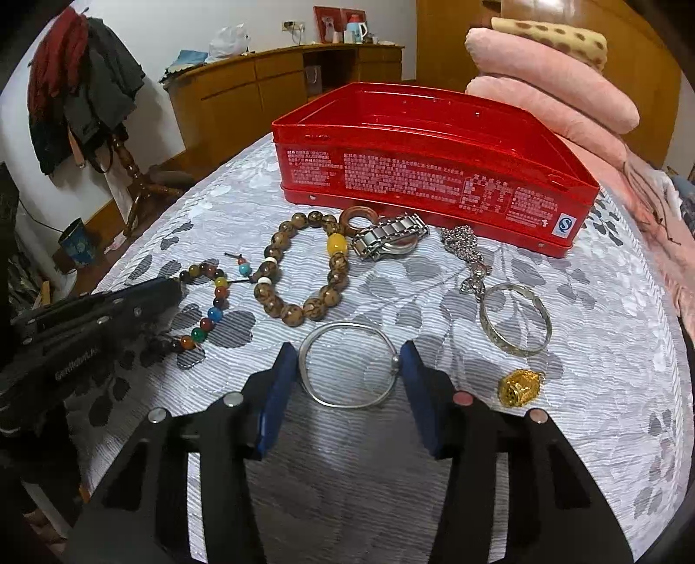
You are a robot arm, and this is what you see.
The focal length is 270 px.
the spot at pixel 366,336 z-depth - 13.1 centimeters
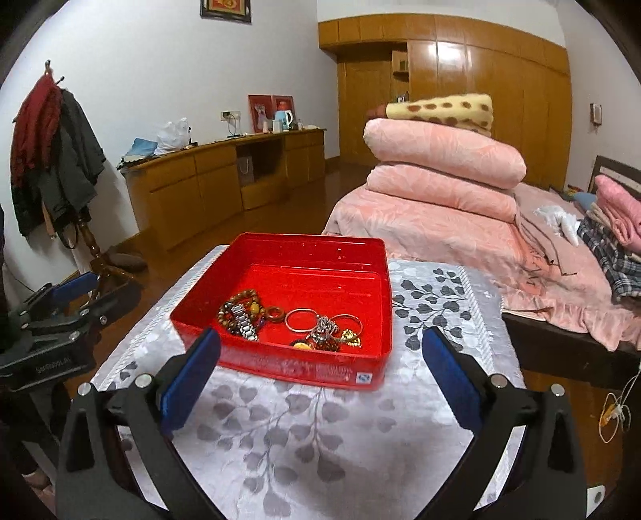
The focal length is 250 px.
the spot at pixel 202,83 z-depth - 154.0 centimeters
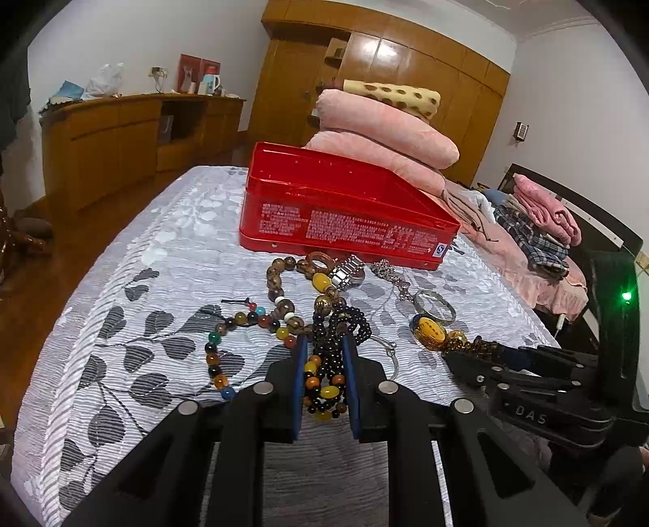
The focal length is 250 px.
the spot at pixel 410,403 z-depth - 6.6 centimeters
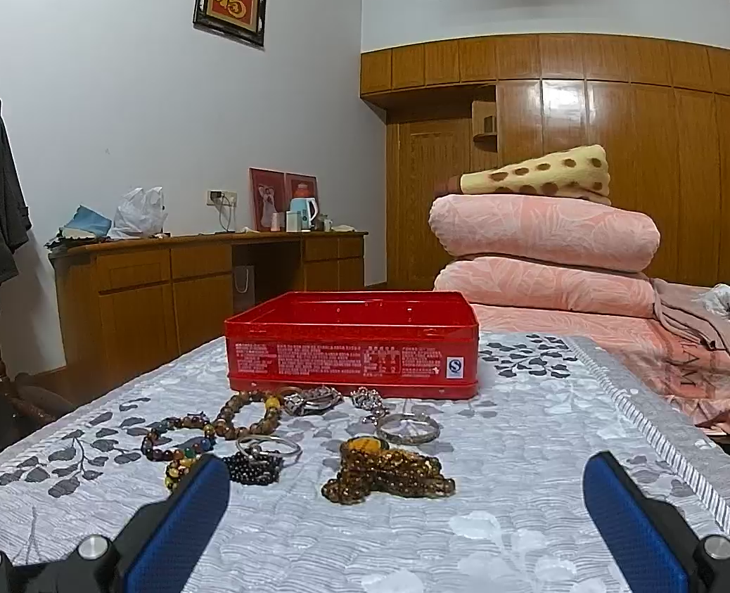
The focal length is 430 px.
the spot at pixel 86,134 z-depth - 168.0 centimeters
